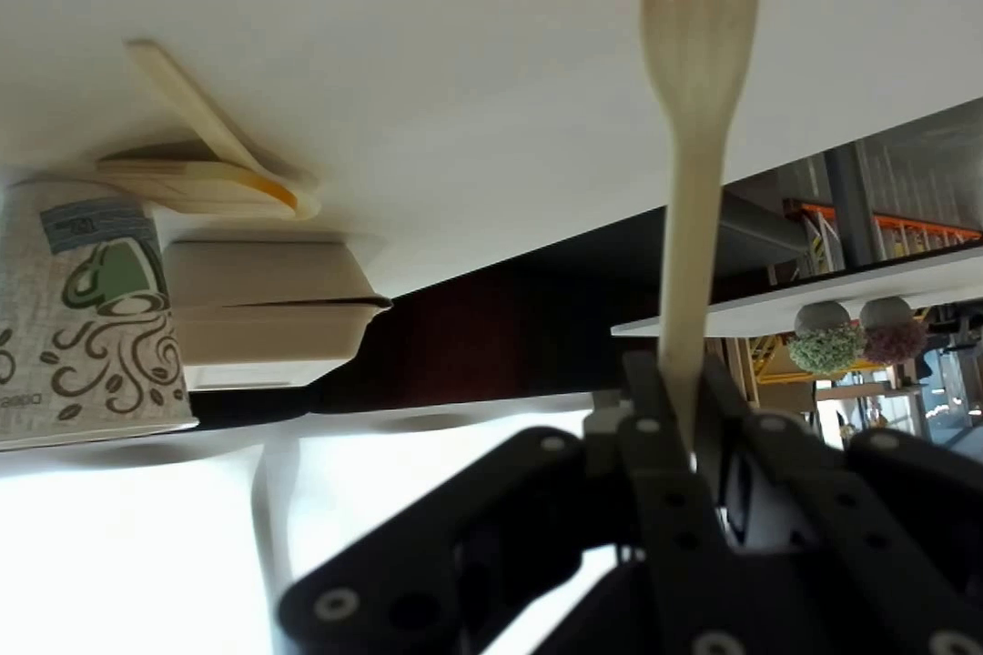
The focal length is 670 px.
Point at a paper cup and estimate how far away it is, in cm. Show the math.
Pixel: (83, 383)
Opposite edges: (56, 181), (82, 441)
Size in the image = √((82 - 56)² + (441 - 181)²) = 261 px
True size ≈ 11.6 cm
Distance from the camera = focal length × true size / size in the image = 670 × 11.6 / 261 = 29.8 cm
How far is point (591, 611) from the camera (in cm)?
8.4
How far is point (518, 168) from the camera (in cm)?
35.7
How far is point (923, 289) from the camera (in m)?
1.19
